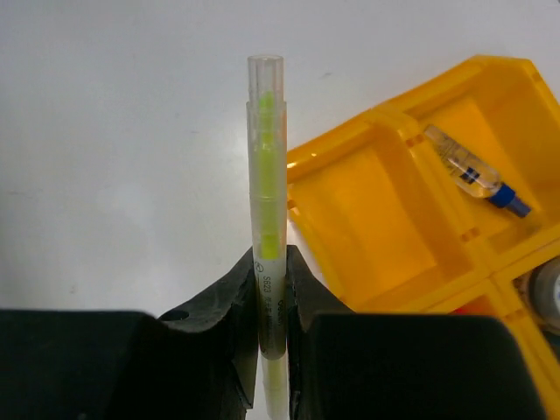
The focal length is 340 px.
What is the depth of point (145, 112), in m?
0.381
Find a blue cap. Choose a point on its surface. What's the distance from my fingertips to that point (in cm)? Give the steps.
Where the fingertips would meet: at (274, 251), depth ≈ 14.9 cm
Blue cap: at (504, 199), depth ≈ 32.5 cm
Ahead = object depth - fingertip depth = 32.5 - 14.9 = 17.6 cm
Right of the fingertips ≈ 21.3 cm
Down from the fingertips ≈ -2.7 cm
Total distance = √(ahead² + right² + down²) = √(17.6² + 21.3² + (-2.7)²) = 27.8 cm
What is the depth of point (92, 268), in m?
0.365
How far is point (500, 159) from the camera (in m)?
0.350
